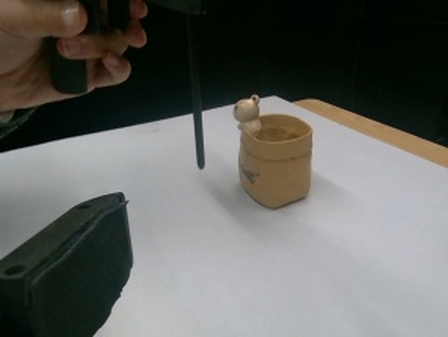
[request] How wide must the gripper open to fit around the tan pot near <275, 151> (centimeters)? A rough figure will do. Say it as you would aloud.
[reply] Seven centimetres.
